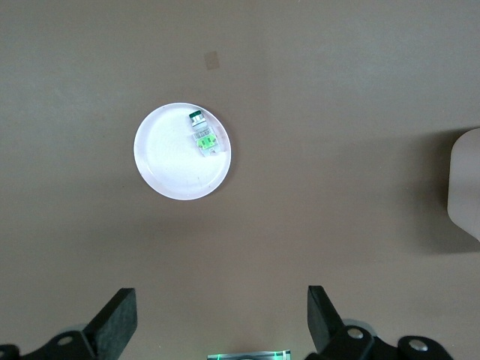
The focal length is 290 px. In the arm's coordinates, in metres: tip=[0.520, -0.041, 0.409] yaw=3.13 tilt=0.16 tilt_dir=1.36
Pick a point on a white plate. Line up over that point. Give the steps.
White plate: pixel (172, 165)
Where the gripper would land: (243, 163)
Gap right in the picture ~ -0.138 m
Gap up in the picture ~ -0.001 m
Picture right, in the arm's axes = (cos(yaw), sin(yaw)) = (cos(3.13), sin(3.13)) = (-1.000, 0.012)
Picture up, in the arm's axes = (-sin(yaw), cos(yaw)) = (-0.012, -1.000)
Move = gap right * picture right + gap up * picture up = -0.138 * (-1.000, 0.012) + (-0.001) * (-0.012, -1.000) = (0.138, -0.001) m
Goal = tip + move = (0.520, -0.041) + (0.138, -0.001) = (0.658, -0.042) m
Length of the move = sqrt(0.138**2 + (-0.001)**2) = 0.138 m
Already lined up (within 0.02 m)? 0.138 >= 0.02, so no
